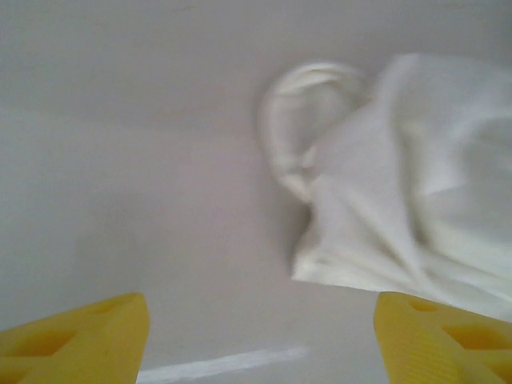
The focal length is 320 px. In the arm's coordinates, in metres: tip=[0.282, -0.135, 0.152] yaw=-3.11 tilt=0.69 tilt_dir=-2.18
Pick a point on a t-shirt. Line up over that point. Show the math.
T-shirt: at (399, 200)
Going straight down, the gripper lands at: (175, 260)
Offset right in the image ≈ 0.139 m
Offset up in the image ≈ 0.038 m
Image right, in the arm's axes = (cos(yaw), sin(yaw)) = (cos(-3.11), sin(-3.11)) = (-1.000, -0.032)
Image up, in the arm's axes = (-sin(yaw), cos(yaw)) = (0.032, -1.000)
Move = offset right × image right + offset up × image up = 0.139 × (-1.000, -0.032) + 0.038 × (0.032, -1.000) = (-0.138, -0.042) m
New position = tip + move = (0.282, -0.135) + (-0.138, -0.042) = (0.144, -0.177) m
Length of the move = √((-0.138)² + (-0.042)²) = 0.144 m
Lined up to begin with (within 0.02 m)? 0.144 ≥ 0.02, so no
